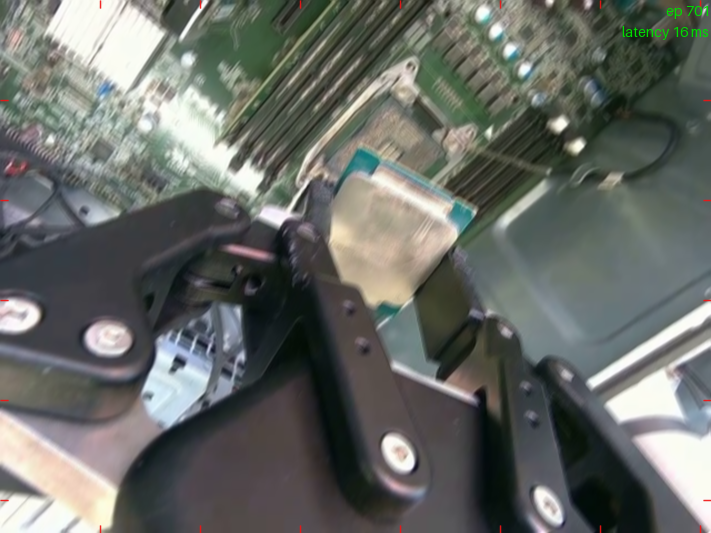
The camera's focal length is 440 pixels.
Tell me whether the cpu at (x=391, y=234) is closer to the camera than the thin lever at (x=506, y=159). Yes.
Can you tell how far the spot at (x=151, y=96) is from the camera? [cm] 25.0cm.
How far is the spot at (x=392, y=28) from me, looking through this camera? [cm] 24.0cm.
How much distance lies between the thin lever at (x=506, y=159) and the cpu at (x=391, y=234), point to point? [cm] 17.7cm.
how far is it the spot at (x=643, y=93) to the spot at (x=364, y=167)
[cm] 23.7cm.
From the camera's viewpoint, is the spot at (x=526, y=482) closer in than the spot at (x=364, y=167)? Yes.
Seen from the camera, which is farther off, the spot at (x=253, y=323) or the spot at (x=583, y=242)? The spot at (x=583, y=242).
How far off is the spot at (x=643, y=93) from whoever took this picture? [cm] 27.1cm.
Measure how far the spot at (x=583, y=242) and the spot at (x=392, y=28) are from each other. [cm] 15.9cm.
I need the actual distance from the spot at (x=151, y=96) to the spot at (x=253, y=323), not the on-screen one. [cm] 20.1cm.
